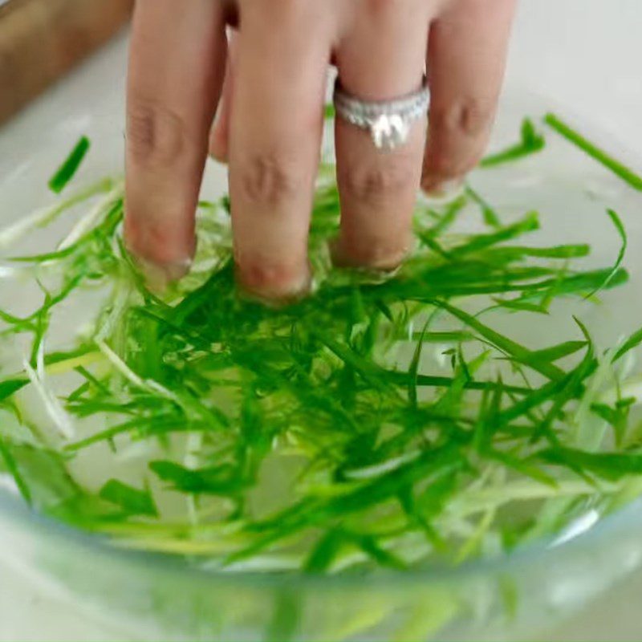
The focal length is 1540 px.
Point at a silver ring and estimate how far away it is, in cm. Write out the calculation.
Location: (383, 115)
Endpoints: (336, 112), (426, 116)
Size in pixels = √((426 − 336)² + (116 − 112)²) = 90 px
Real size ≈ 1.8 cm
Distance from the camera = focal length × real size ÷ size in pixels = 1540 × 1.8 ÷ 90 = 30.8 cm
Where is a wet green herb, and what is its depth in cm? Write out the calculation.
Location: (69, 166)
Endpoints: (52, 191), (87, 138)
Size in pixels = √((87 − 52)² + (191 − 138)²) = 64 px
Real size ≈ 1.6 cm
Distance from the camera = focal length × real size ÷ size in pixels = 1540 × 1.6 ÷ 64 = 38.5 cm
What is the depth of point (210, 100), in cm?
30.9
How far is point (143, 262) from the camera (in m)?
0.336
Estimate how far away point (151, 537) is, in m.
0.281
